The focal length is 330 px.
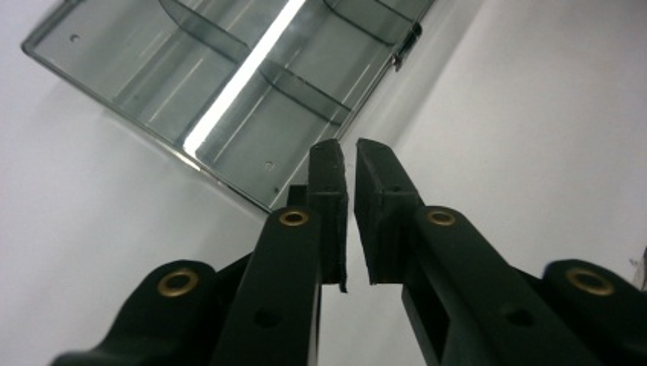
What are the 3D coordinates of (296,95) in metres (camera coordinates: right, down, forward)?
(-0.015, -0.048, 0.181)

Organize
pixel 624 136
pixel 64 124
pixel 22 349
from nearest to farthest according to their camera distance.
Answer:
pixel 22 349
pixel 64 124
pixel 624 136

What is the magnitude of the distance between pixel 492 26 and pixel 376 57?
0.08 metres

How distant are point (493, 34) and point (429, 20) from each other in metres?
0.04

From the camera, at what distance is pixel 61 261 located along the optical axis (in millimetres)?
157

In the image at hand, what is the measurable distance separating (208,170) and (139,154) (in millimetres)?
36

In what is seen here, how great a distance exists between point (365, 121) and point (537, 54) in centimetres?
11.7

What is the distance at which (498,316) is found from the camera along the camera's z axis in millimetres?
51

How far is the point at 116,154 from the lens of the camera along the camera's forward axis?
16.9cm

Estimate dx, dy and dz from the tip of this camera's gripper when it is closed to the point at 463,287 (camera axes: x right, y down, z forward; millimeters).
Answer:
(14, 16, -55)

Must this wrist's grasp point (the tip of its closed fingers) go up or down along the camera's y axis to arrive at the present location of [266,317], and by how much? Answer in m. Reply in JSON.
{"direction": "down", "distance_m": 0.020}

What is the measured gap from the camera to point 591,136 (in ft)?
0.62

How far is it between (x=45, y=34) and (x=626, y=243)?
1.100 ft

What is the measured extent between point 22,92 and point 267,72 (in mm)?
128

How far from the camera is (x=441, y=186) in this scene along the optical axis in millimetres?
178

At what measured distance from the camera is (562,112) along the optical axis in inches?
7.57

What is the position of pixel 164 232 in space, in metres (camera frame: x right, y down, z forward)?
(-0.079, 0.024, 0.163)

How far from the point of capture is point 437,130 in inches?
7.26

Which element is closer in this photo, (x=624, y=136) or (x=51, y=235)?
(x=51, y=235)

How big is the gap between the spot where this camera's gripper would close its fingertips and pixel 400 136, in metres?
0.08

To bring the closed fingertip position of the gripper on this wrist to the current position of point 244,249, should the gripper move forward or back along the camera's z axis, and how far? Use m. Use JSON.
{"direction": "forward", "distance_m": 0.052}

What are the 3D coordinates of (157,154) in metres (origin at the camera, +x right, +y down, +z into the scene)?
(-0.085, -0.015, 0.170)

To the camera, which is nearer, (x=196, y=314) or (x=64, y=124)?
(x=196, y=314)

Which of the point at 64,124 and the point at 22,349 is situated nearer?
the point at 22,349

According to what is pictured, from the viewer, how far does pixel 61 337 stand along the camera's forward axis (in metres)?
0.15

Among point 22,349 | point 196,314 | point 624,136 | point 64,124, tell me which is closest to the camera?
point 196,314

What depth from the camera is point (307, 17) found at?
190 millimetres
